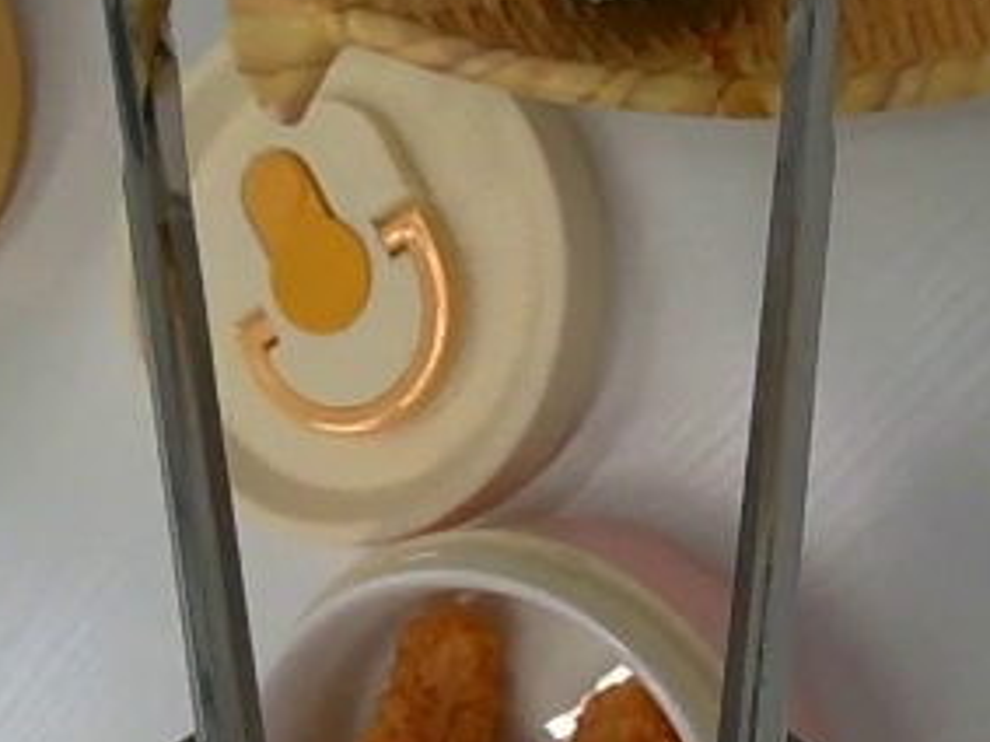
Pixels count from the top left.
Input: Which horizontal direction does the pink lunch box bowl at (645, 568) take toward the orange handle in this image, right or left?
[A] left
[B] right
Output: A
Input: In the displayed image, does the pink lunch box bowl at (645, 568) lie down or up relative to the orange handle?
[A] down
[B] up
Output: A
